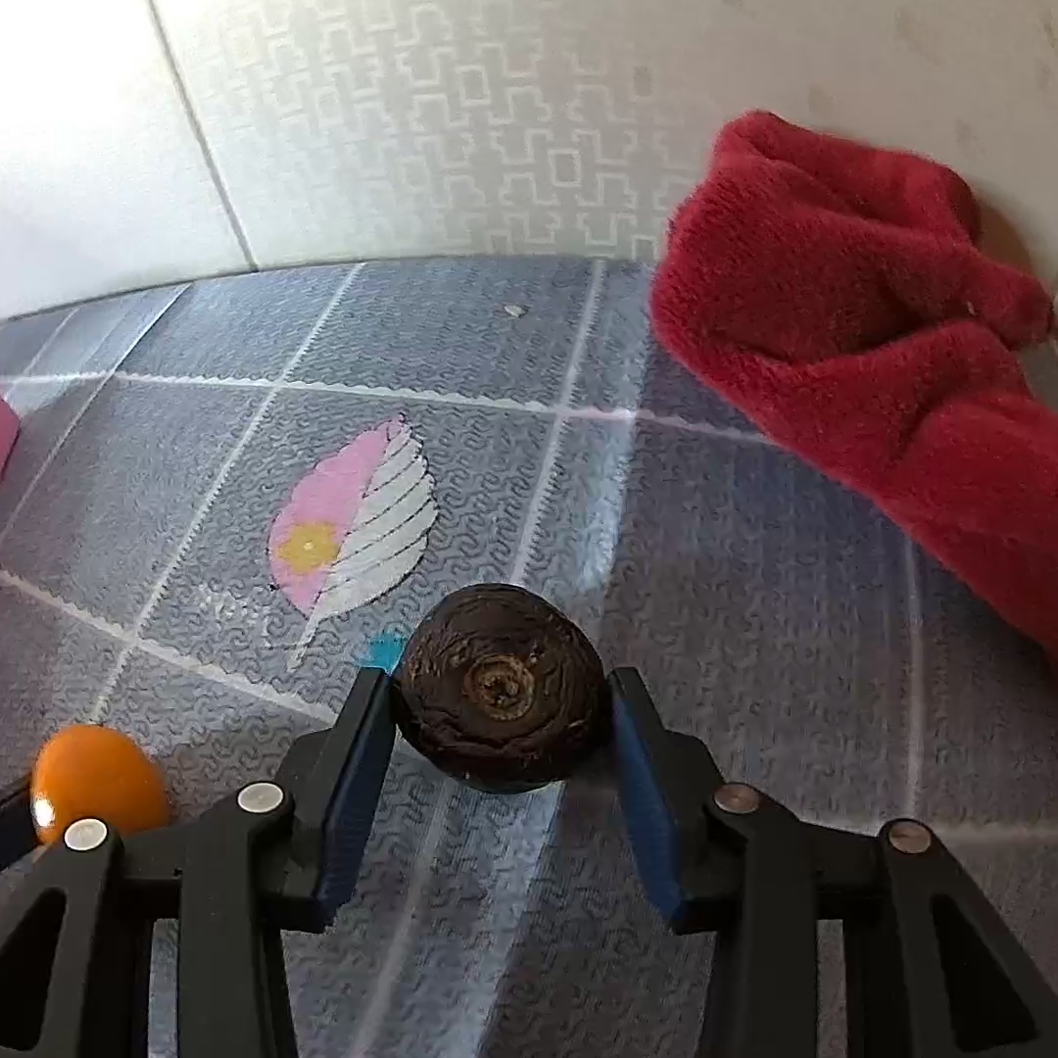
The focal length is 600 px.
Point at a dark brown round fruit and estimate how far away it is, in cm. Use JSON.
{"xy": [501, 689], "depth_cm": 10.9}
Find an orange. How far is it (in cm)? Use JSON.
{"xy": [87, 769], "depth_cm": 10.4}
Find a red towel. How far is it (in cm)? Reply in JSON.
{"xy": [828, 287], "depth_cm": 11.3}
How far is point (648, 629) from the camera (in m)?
0.134
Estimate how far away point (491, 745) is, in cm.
10.4
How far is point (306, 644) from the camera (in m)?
0.145
